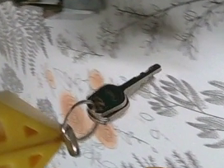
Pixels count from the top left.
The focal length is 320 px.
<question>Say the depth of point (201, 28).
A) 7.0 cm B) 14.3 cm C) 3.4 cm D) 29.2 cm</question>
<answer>B</answer>
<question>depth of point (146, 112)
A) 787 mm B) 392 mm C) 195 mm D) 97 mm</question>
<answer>C</answer>
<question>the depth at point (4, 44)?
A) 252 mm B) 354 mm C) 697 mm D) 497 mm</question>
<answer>B</answer>
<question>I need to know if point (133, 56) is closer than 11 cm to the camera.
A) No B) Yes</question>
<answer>A</answer>
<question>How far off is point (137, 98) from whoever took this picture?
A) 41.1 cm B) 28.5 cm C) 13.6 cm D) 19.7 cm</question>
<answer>D</answer>
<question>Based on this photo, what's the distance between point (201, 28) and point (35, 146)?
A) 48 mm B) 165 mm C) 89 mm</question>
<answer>C</answer>
